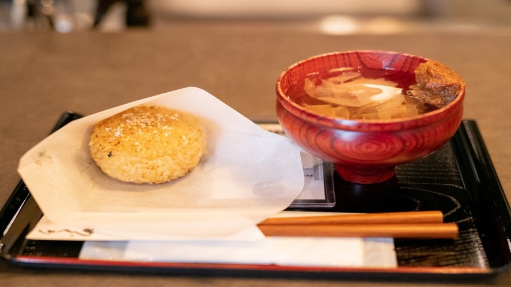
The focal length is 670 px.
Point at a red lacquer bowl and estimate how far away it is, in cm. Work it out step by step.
Pixel: (356, 135)
Opposite edges: (276, 102), (448, 139)
Size in the image = √((448 - 276)² + (139 - 102)²) = 176 px
Physical size ≈ 10.3 cm
Depth = focal length × physical size / size in the image = 670 × 10.3 / 176 = 39.2 cm
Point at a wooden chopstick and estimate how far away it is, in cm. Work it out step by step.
Pixel: (363, 226)
Opposite edges: (257, 226), (457, 226)
Size in the image = 457 - 257 = 200 px
Physical size ≈ 11.5 cm
Depth = focal length × physical size / size in the image = 670 × 11.5 / 200 = 38.5 cm
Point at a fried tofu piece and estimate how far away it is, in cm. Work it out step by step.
Pixel: (435, 84)
Opposite edges: (416, 81), (463, 86)
Size in the image = √((463 - 416)² + (86 - 81)²) = 47 px
Physical size ≈ 3.0 cm
Depth = focal length × physical size / size in the image = 670 × 3.0 / 47 = 42.8 cm
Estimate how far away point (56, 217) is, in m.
0.40
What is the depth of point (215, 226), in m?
0.39
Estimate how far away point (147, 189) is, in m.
0.44
